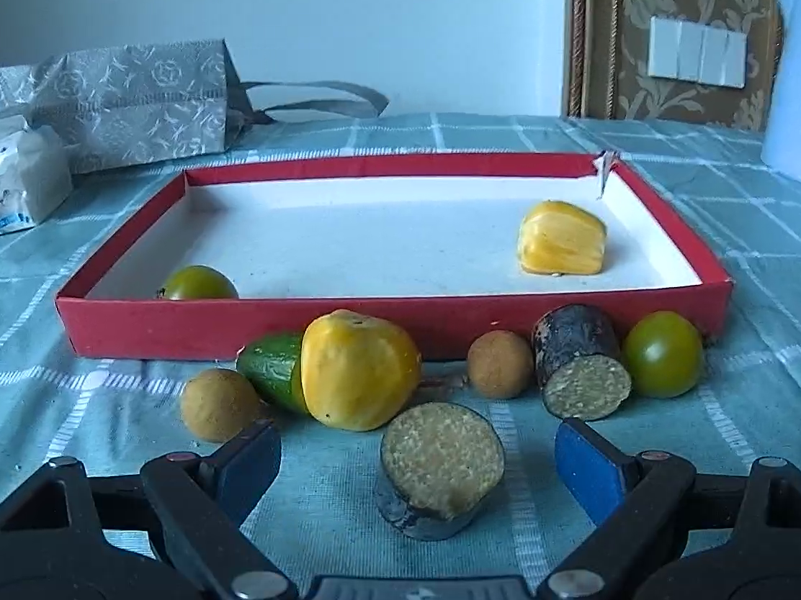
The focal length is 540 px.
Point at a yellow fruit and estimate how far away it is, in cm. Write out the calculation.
Position in the image: (359, 362)
Endpoints: (300, 370), (420, 370)
Size in the image = 420 - 300 = 120 px
Real size ≈ 4.1 cm
Distance from the camera = focal length · real size / size in the image = 540 · 4.1 / 120 = 18.4 cm
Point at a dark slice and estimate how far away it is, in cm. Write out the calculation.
Position in the image: (443, 456)
Endpoints: (392, 525), (474, 411)
Size in the image = √((474 - 392)² + (525 - 411)²) = 140 px
Real size ≈ 4.1 cm
Distance from the camera = focal length · real size / size in the image = 540 · 4.1 / 140 = 15.8 cm
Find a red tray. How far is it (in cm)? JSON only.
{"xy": [410, 239], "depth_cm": 32.2}
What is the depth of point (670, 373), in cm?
18.8
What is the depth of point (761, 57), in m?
0.663
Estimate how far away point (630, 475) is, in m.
0.098
